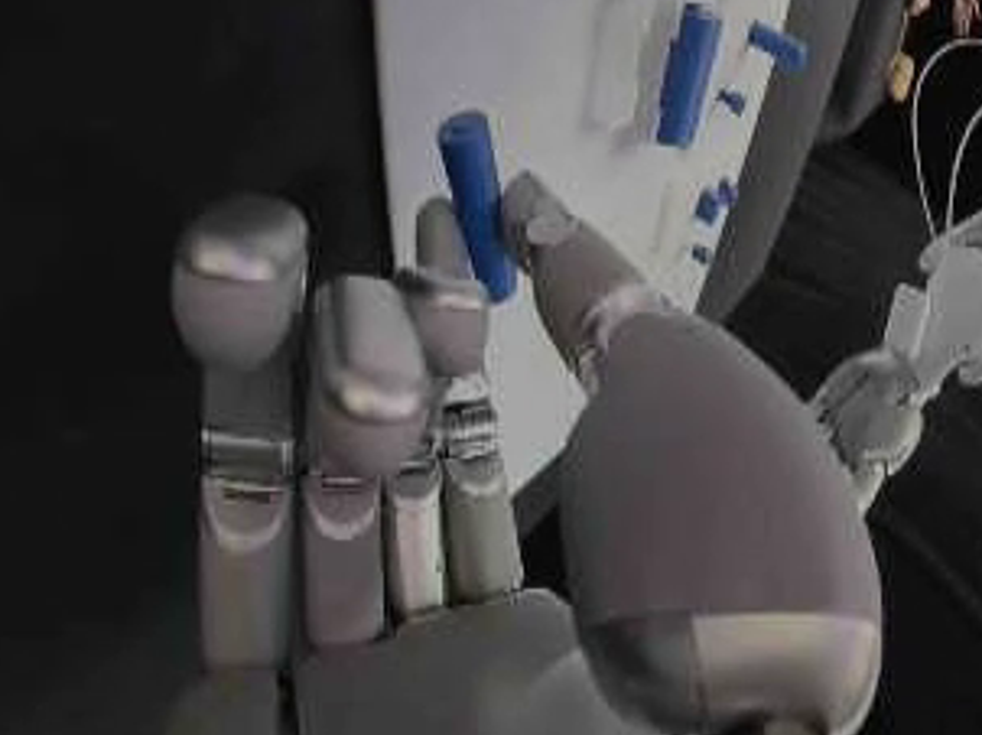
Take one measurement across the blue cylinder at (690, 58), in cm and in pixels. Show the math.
True size ~ 6.3 cm
Opposite edges: (670, 145), (703, 6)
Size in the image = sqrt((703 - 670)**2 + (145 - 6)**2) = 143 px
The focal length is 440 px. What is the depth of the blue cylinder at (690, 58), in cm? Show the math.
Distance = focal length * true size / size in the image = 440 * 6.3 / 143 = 19.4 cm
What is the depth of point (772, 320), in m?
1.280
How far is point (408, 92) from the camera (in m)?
0.137
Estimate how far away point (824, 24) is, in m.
0.411
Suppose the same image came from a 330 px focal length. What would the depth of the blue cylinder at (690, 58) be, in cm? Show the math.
Distance = focal length * true size / size in the image = 330 * 6.3 / 143 = 14.5 cm
